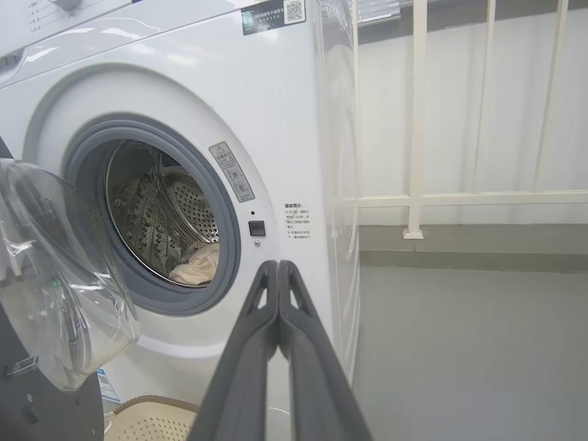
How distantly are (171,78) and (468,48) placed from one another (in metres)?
1.095

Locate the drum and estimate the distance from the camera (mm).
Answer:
[165,214], 811 mm

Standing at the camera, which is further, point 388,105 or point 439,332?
point 388,105

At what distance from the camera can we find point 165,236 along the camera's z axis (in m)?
0.778

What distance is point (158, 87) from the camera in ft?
1.189

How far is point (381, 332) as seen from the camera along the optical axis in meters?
0.829

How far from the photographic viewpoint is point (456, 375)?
669 mm

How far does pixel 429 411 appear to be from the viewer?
591mm

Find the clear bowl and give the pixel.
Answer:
[43,275]

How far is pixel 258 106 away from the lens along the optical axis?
1.073 feet

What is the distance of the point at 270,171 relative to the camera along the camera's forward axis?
347mm

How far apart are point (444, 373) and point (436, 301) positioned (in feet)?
0.976

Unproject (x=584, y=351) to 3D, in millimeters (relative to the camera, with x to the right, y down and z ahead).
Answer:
(675, 303, 698)

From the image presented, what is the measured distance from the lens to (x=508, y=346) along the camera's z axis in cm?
73.7

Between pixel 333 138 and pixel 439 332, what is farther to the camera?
pixel 439 332

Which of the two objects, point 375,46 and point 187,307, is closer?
point 187,307

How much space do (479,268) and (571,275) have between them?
0.259m

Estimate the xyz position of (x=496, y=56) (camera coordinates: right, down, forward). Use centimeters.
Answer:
(65.7, -53.3, 105.1)

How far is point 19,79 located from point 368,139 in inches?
42.67
